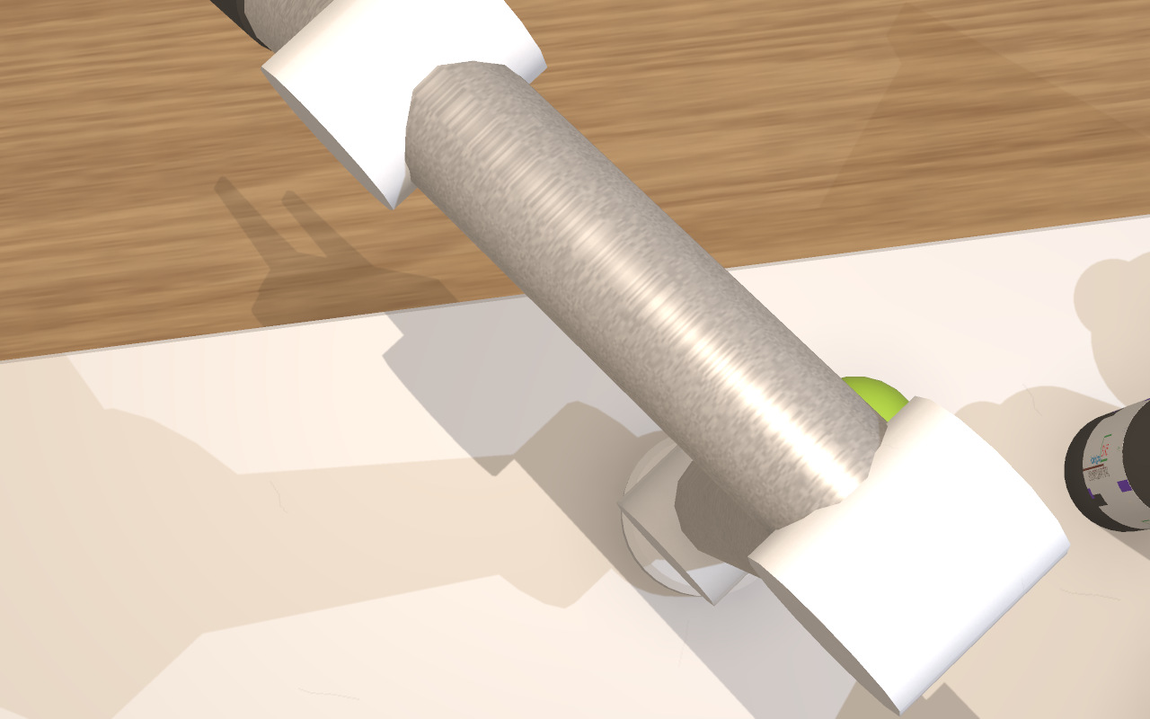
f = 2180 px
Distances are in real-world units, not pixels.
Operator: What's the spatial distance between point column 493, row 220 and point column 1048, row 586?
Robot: 524 mm
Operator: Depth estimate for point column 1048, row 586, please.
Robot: 1081 mm
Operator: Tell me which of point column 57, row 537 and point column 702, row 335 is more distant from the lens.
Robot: point column 57, row 537
